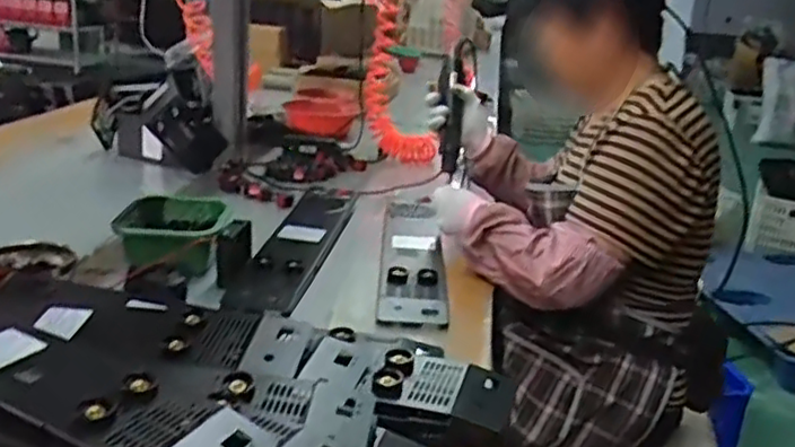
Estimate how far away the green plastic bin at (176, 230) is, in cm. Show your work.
Edge pixels: (112, 220), (225, 226)
True size ~ 17.5 cm
Apparent size = sqrt((225 - 112)**2 + (226 - 220)**2) = 113 px
Focal length ~ 740 px
Depth = focal length * true size / apparent size = 740 * 17.5 / 113 = 114.6 cm
